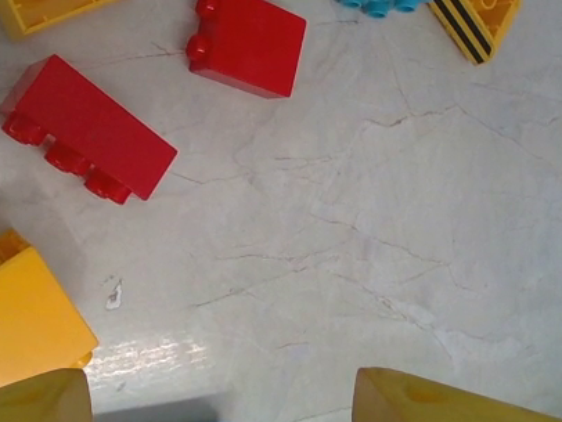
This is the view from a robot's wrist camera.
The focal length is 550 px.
Question: From where this photo was taken, how far away is the point at (103, 175)?
Answer: roughly 0.166 m

Question: Measure the point at (334, 395) to the desk near (404, 219), straight line.
Answer: roughly 0.094 m

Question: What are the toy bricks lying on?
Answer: The toy bricks are lying on a pale grey, marble-patterned surface.

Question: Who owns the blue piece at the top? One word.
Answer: Unknown

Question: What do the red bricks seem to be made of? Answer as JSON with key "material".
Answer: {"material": "plastic"}

Question: Is the desk near (404, 219) more distant from the camera than 0.14 m?
Answer: yes

Question: Range to the point at (6, 194)?
Answer: roughly 0.168 m

